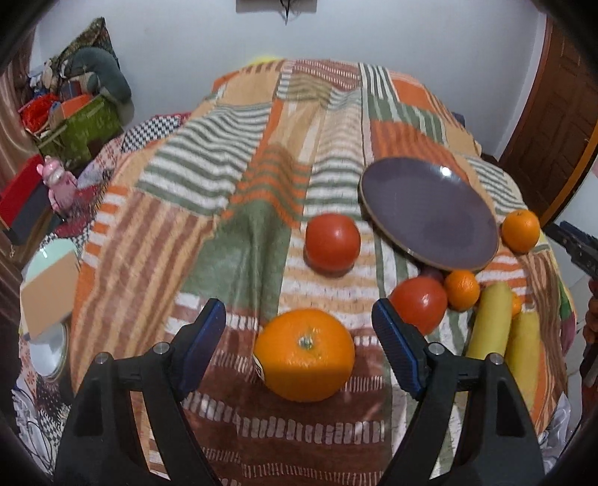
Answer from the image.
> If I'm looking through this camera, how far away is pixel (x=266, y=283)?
I'd say 0.178m.
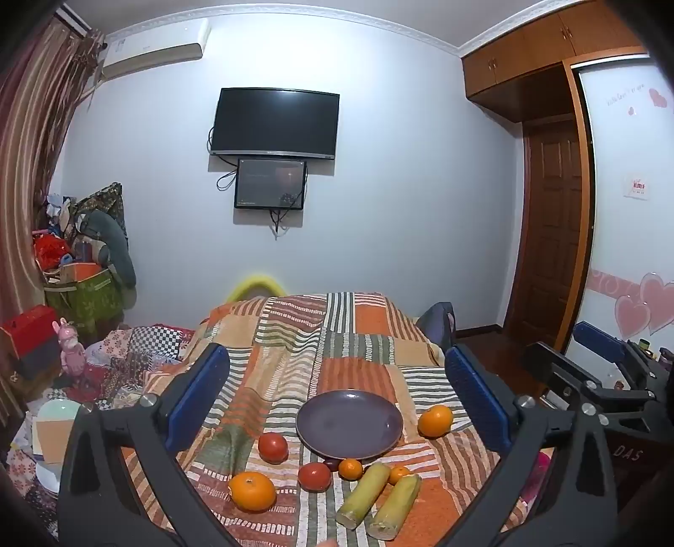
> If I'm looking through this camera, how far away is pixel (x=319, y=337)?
I'd say 0.710m.
